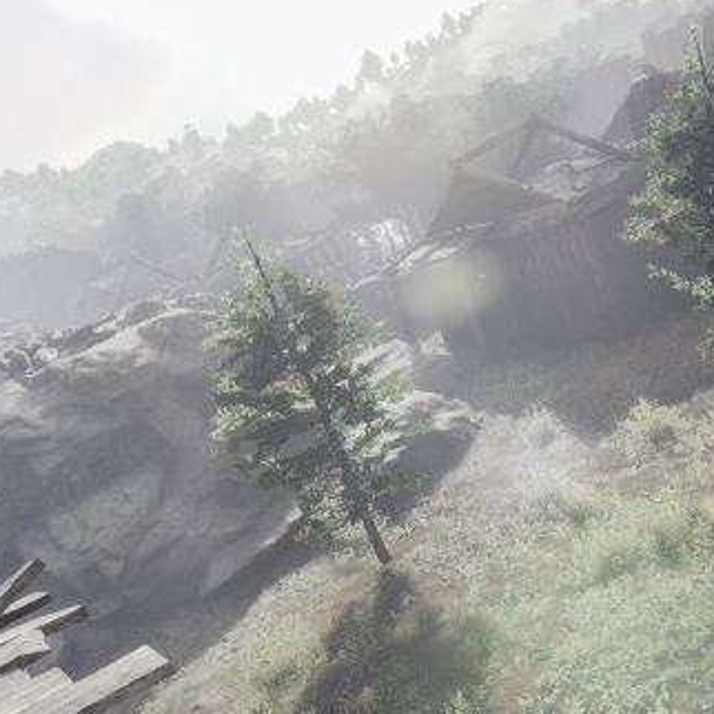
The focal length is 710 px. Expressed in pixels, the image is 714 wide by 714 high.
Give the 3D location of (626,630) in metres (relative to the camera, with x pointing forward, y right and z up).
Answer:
(11.58, 4.67, -4.75)

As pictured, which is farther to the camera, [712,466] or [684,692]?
[712,466]

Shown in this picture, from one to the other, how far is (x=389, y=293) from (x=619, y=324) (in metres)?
16.3

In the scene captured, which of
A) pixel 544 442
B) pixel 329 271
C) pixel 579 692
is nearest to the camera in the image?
pixel 579 692

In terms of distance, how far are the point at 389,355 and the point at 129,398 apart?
10717 millimetres

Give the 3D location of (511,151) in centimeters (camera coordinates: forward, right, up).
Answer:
(4677, 1057, 1379)

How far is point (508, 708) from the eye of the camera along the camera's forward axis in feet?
37.0

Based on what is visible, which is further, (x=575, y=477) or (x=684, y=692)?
(x=575, y=477)

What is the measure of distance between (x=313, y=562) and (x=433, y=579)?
162 inches

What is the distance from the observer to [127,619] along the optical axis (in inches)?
763

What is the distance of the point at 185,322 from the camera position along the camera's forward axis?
23.7 meters

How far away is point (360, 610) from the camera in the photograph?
51.6 ft

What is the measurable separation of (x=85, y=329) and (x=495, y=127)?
30794mm

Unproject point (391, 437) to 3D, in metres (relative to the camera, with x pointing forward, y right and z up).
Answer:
(20.91, 1.15, -2.38)

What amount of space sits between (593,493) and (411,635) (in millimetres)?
5166

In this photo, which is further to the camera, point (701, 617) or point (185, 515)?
point (185, 515)

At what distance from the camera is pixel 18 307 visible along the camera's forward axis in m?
84.8

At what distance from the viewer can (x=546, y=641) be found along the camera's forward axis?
12320 millimetres

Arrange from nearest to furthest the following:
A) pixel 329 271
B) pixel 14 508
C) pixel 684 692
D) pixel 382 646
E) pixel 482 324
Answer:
pixel 684 692 < pixel 382 646 < pixel 14 508 < pixel 482 324 < pixel 329 271

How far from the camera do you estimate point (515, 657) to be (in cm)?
1227

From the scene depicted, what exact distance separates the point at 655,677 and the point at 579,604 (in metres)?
2.38

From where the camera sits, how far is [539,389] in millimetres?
23715

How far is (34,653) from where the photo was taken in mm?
7210
